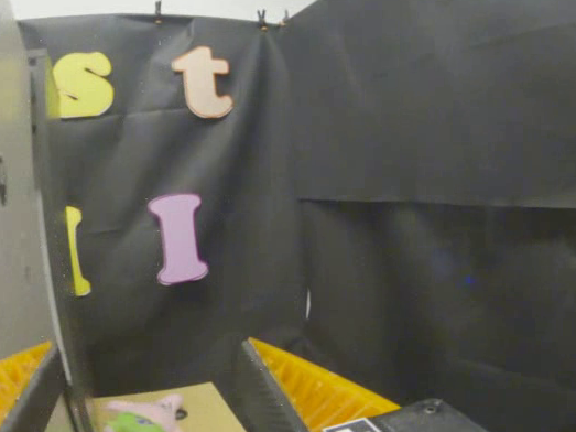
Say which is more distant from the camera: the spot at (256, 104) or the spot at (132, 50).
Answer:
spot at (256, 104)
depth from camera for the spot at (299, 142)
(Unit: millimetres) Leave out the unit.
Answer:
1259
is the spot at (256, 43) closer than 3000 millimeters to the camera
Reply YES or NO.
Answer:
YES
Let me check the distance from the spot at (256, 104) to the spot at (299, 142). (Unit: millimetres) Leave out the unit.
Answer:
214
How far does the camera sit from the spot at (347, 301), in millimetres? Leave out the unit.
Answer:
1140
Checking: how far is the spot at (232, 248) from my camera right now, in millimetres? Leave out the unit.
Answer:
1191
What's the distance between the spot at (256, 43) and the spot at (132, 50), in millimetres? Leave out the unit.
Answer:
468
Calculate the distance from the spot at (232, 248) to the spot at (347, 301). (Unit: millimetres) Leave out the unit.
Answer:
432
